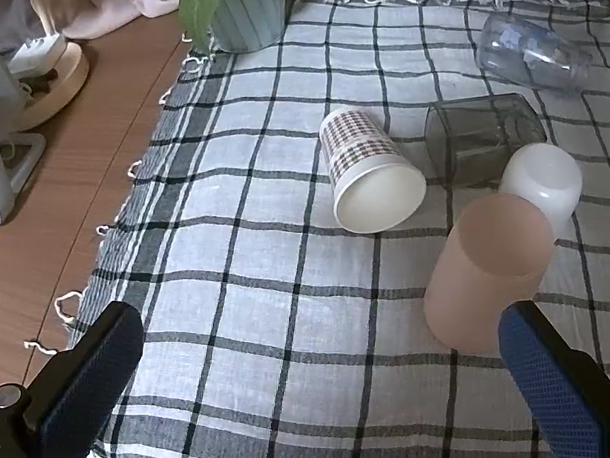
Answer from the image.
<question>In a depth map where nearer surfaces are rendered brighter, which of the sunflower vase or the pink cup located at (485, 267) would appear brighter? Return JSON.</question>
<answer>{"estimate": "the pink cup"}</answer>
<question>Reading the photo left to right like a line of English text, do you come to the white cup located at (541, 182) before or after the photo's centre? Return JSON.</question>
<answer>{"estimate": "after"}</answer>
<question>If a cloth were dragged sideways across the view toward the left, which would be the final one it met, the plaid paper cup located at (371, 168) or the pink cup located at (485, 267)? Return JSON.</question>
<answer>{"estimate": "the plaid paper cup"}</answer>
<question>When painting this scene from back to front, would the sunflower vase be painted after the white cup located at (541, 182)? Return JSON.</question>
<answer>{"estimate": "no"}</answer>
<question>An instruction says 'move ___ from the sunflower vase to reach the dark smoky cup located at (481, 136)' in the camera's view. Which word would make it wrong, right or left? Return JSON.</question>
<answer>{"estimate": "left"}</answer>
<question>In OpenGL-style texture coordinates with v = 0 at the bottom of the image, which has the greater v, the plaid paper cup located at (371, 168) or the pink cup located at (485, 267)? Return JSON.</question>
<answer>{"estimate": "the plaid paper cup"}</answer>
